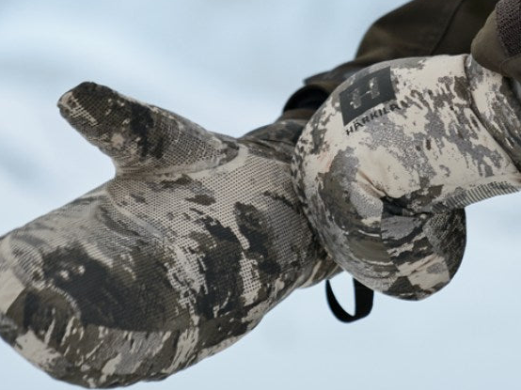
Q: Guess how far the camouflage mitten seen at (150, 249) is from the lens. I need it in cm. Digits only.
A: 112
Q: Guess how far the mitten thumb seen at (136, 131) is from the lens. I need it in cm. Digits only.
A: 115
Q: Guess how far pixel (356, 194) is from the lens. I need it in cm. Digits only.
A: 112
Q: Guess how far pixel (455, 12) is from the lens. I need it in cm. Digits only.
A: 139
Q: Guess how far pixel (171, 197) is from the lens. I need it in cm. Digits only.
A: 116
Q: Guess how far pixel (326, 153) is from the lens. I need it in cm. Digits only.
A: 114
